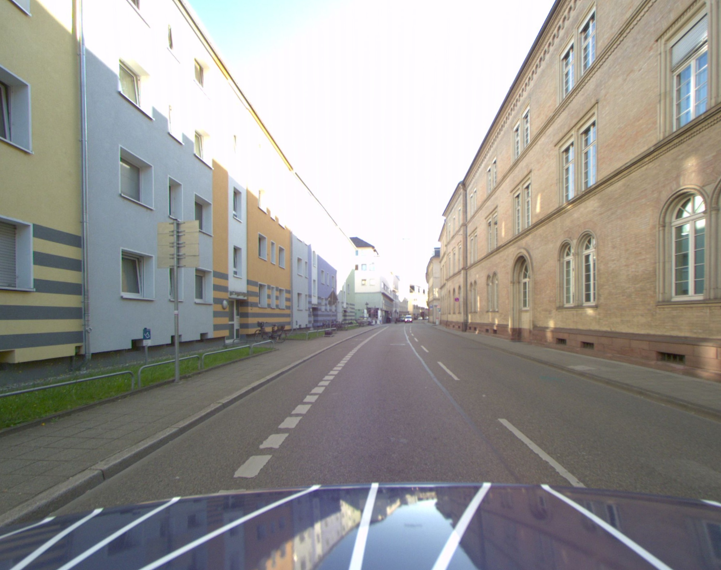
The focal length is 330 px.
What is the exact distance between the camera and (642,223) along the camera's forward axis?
917 cm

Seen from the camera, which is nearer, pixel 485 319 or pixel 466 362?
pixel 466 362

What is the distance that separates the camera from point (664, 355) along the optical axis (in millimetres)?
7961

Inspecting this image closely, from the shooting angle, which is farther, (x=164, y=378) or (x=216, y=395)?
(x=164, y=378)

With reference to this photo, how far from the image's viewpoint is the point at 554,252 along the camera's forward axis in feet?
46.6

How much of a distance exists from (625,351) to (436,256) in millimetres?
56094

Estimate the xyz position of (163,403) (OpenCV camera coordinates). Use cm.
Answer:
(-363, 220, 610)

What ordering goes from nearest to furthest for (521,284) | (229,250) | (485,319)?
(229,250) < (521,284) < (485,319)

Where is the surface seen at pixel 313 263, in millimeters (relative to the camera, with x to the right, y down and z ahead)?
(-4138, -1856, 30766)

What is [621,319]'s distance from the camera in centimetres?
976

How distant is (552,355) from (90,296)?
14875mm

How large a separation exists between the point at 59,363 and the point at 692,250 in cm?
1473

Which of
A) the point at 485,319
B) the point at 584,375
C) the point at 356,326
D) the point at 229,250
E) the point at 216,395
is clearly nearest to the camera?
the point at 216,395

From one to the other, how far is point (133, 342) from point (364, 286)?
57.6 meters

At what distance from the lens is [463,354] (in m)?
13.5

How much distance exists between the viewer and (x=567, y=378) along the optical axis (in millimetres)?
8661

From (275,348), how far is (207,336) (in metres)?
3.31

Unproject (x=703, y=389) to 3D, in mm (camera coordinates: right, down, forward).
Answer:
(7313, 2216, 6513)

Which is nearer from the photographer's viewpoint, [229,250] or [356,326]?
[229,250]

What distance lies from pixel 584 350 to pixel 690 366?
4.51 meters

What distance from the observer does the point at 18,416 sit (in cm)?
493

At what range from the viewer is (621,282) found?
9848mm

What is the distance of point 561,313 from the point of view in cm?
1329
